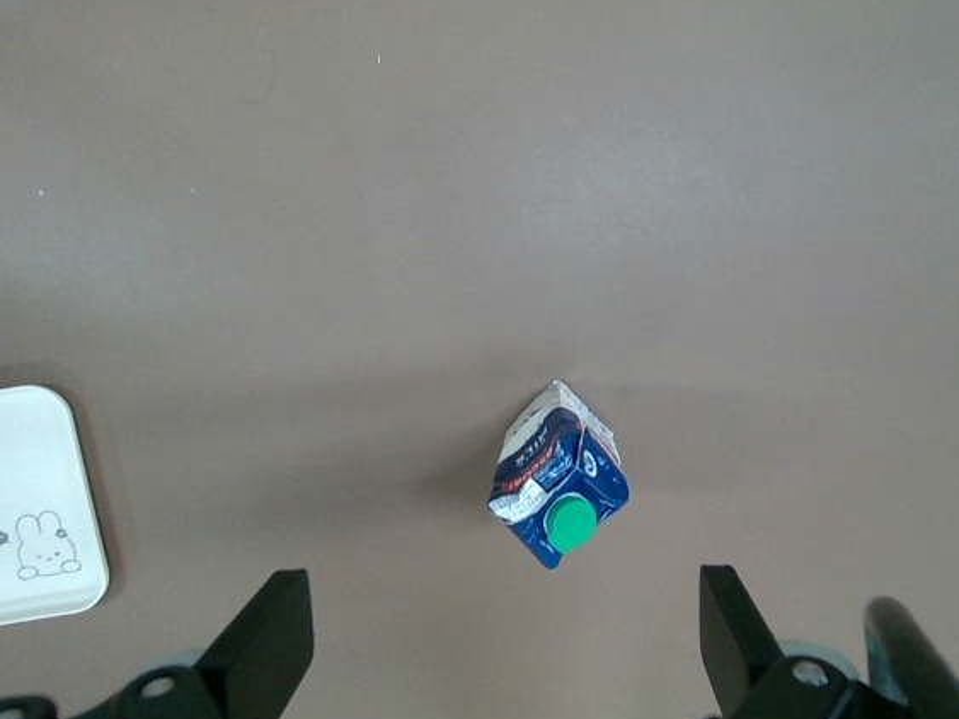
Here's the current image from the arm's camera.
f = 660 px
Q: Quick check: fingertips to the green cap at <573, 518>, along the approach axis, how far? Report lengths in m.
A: Close to 0.247 m.
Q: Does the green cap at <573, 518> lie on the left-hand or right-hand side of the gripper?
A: Going by the photo, right.
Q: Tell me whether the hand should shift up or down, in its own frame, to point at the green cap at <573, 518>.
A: The gripper should go down.
